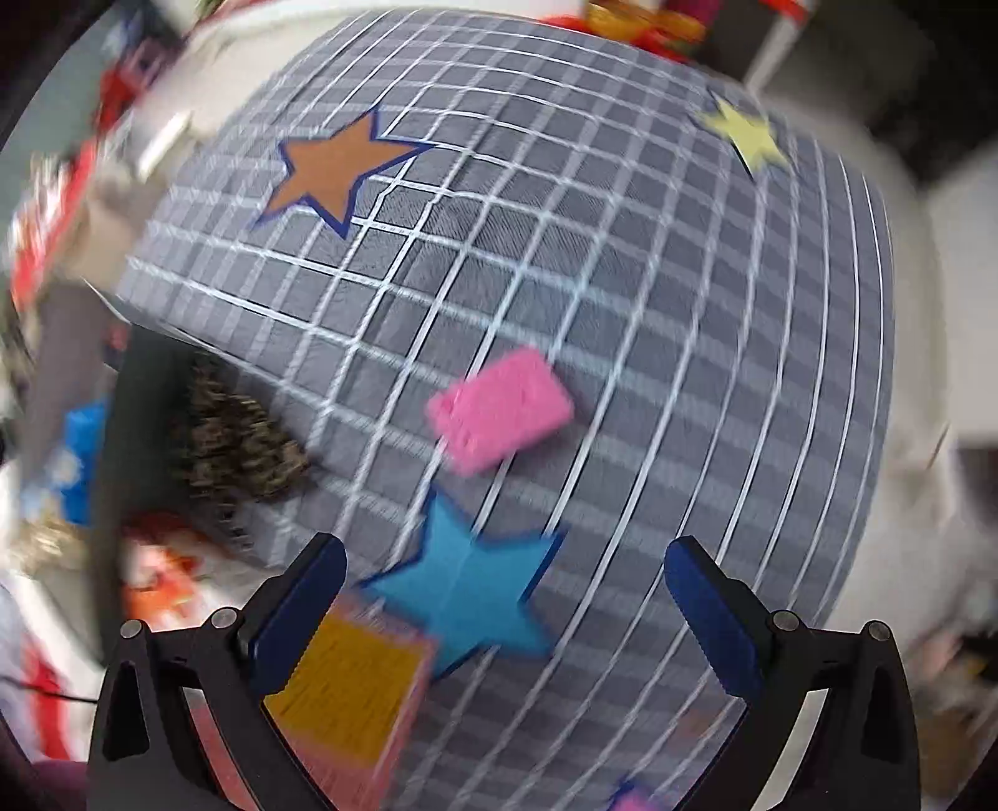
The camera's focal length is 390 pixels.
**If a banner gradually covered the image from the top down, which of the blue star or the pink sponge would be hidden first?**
The pink sponge.

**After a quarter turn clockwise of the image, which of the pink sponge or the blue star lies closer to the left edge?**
The blue star.

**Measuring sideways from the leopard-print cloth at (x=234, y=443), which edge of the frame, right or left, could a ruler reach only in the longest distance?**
Right.

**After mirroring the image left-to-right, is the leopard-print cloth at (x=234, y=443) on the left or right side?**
Right.

